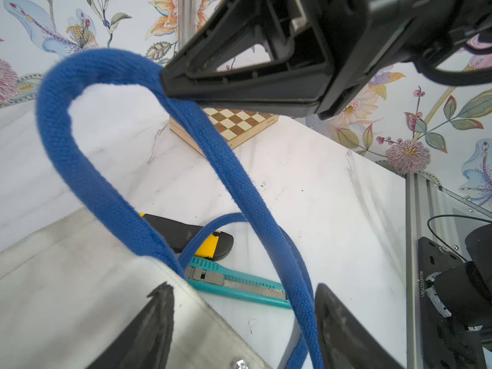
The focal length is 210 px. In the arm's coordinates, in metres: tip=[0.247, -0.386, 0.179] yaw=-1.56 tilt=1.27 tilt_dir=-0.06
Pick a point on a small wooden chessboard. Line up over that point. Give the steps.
Small wooden chessboard: pixel (238, 124)
Where the gripper would land: (208, 355)
Offset right in the image ~ 0.015 m
Offset up in the image ~ 0.349 m
Image right, in the arm's axes = (cos(yaw), sin(yaw)) = (cos(-1.56), sin(-1.56)) = (0.011, -1.000)
Image up, in the arm's axes = (-sin(yaw), cos(yaw)) = (1.000, 0.011)
Move = offset right * image right + offset up * image up = 0.015 * (0.011, -1.000) + 0.349 * (1.000, 0.011) = (0.349, -0.011) m
Target = tip + move = (0.247, -0.386) + (0.349, -0.011) = (0.596, -0.397) m
Length of the move = sqrt(0.349**2 + (-0.011)**2) = 0.349 m
Lined up already (within 0.02 m)? 0.349 >= 0.02, so no
